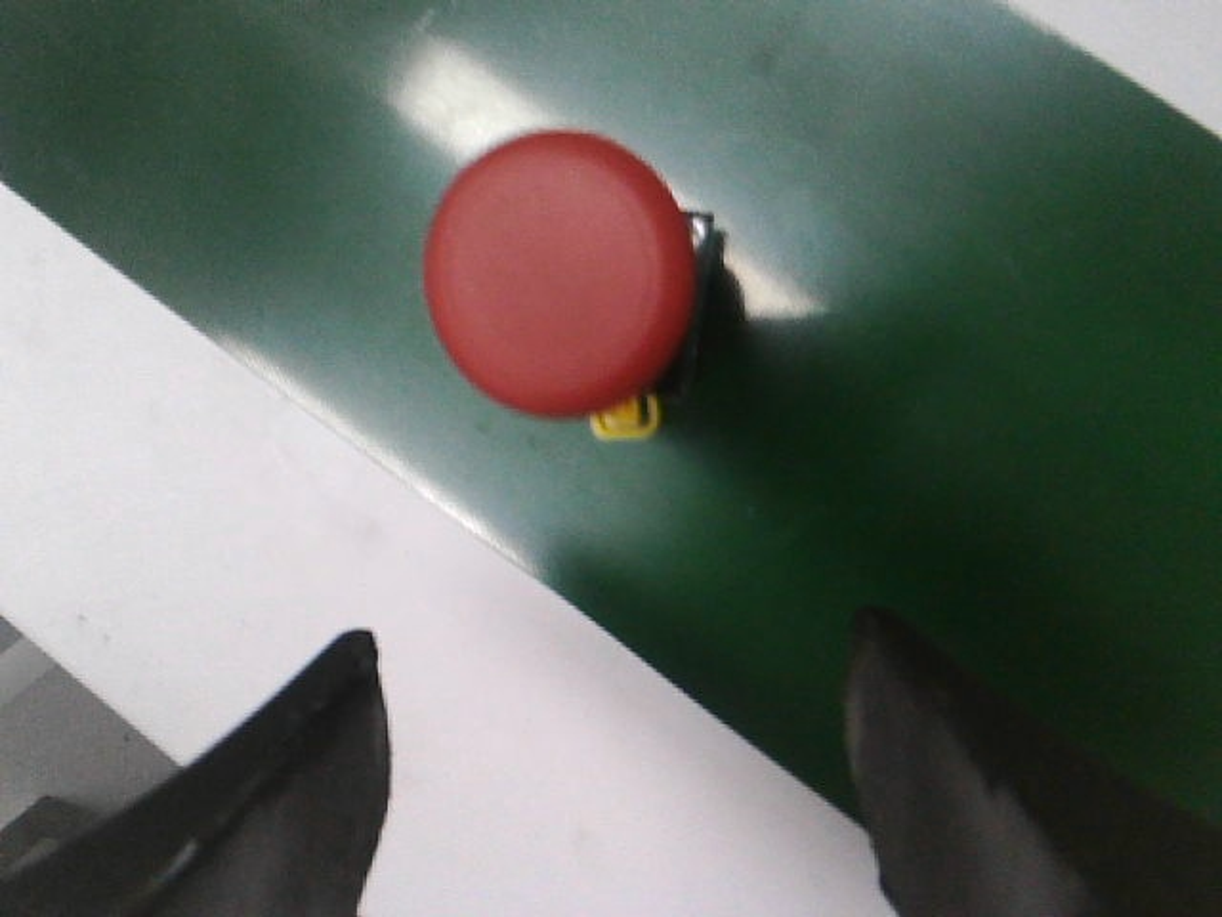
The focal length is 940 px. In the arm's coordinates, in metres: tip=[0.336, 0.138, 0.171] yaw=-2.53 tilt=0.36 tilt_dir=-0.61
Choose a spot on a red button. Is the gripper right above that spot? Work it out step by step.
Red button: pixel (558, 253)
Where the gripper would land: (676, 575)
Error right in the image ≈ -0.006 m
Error up in the image ≈ 0.054 m
Image right, in the arm's axes = (cos(yaw), sin(yaw)) = (cos(-2.53), sin(-2.53)) = (-0.819, -0.574)
Image up, in the arm's axes = (-sin(yaw), cos(yaw)) = (0.574, -0.819)
Move = error right × image right + error up × image up = -0.006 × (-0.819, -0.574) + 0.054 × (0.574, -0.819) = (0.036, -0.041) m
Target = tip + move = (0.336, 0.138) + (0.036, -0.041) = (0.372, 0.097) m
Length of the move = √(0.036² + (-0.041)²) = 0.055 m
Lined up (within 0.02 m)? 0.055 ≥ 0.02, so no
